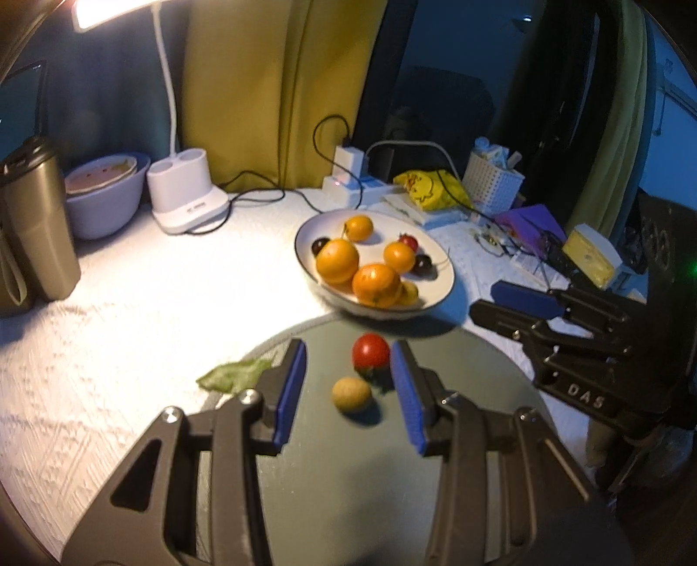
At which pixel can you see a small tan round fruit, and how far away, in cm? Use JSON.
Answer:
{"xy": [350, 394], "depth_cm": 16.1}

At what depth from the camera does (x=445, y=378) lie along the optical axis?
20.6 cm

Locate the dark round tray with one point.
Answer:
(470,392)

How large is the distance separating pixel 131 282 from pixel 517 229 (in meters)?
0.577

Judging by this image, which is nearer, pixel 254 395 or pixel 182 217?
pixel 254 395

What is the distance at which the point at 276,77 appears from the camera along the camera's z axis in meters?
0.259

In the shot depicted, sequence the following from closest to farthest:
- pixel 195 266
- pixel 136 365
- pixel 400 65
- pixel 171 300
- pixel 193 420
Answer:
pixel 193 420, pixel 136 365, pixel 171 300, pixel 195 266, pixel 400 65

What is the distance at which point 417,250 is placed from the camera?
1.070 ft

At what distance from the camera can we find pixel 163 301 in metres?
0.205

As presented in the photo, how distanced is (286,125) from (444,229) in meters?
0.300

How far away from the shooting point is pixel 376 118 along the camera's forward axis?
435mm

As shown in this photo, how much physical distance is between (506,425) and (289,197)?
402mm

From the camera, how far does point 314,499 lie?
12.2cm

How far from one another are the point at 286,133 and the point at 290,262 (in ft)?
0.711

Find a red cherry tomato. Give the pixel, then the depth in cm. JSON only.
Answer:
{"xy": [370, 352], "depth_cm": 18.6}

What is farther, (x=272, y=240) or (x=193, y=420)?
(x=272, y=240)

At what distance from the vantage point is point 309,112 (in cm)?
33.4

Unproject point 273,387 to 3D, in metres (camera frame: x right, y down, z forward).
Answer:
(-0.025, 0.037, 0.085)

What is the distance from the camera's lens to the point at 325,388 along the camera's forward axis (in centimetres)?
18.4

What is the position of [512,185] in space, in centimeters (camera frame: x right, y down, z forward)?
(33.8, -19.5, 44.3)
